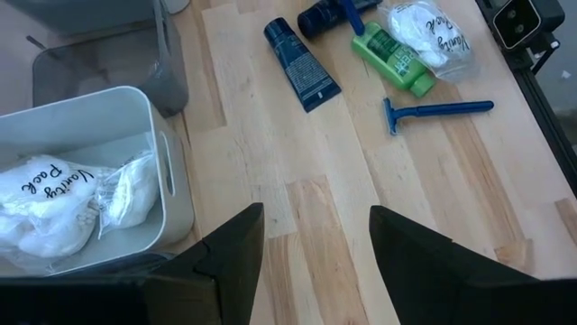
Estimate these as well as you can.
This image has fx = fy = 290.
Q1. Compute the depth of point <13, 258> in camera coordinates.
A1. Approx. 26.6 cm.

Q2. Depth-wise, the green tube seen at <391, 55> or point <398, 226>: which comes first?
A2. Point <398, 226>.

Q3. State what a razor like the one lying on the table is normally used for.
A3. A razor is normally used for shaving hair.

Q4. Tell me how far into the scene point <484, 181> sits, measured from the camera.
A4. Approx. 29.4 cm.

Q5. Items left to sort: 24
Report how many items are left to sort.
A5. There are 24 items left to sort.

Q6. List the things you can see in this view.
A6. There are razors, a dark blue tube, a green bottle, clear bags with white contents, a light grey bin, a dark grey bin and black gripper fingers on or above a wooden surface.

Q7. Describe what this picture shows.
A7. A black gripper is held above a wooden surface with toiletries and a bag of white items on the right, while bins stand on the left, one of them holding bagged white items.

